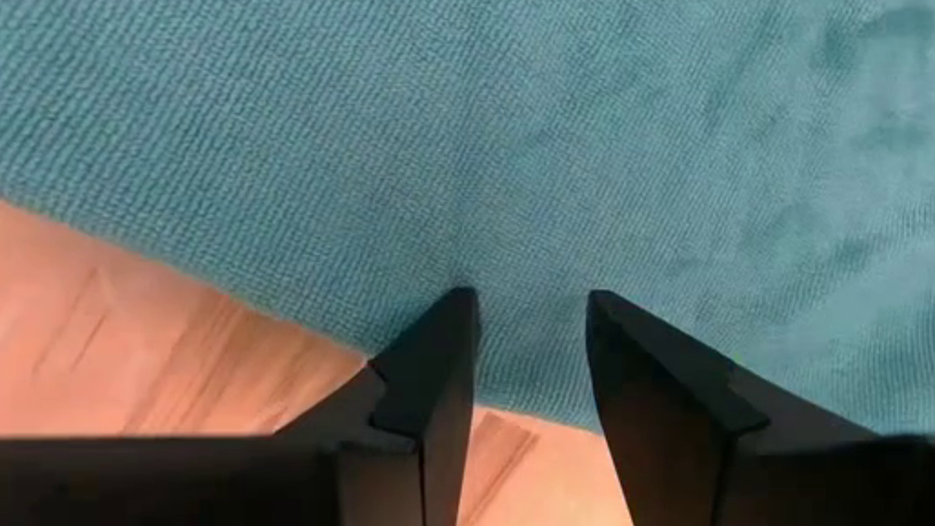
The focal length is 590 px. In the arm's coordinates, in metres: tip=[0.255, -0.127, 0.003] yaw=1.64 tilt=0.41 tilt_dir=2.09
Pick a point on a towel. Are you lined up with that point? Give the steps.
Towel: at (621, 90)
Going straight down, the gripper lands at: (516, 309)
Offset right in the picture ≈ 0.023 m
Offset up in the picture ≈ 0.043 m
Picture right, in the arm's axes = (cos(yaw), sin(yaw)) = (cos(1.64), sin(1.64)) = (-0.069, 0.998)
Picture up, in the arm's axes = (-sin(yaw), cos(yaw)) = (-0.998, -0.069)
Move = offset right × picture right + offset up × picture up = 0.023 × (-0.069, 0.998) + 0.043 × (-0.998, -0.069) = (-0.045, 0.020) m
Target = tip + move = (0.255, -0.127) + (-0.045, 0.020) = (0.210, -0.107) m
Length of the move = √((-0.045)² + 0.020²) = 0.049 m
Lined up (within 0.02 m)? 0.049 ≥ 0.02, so no
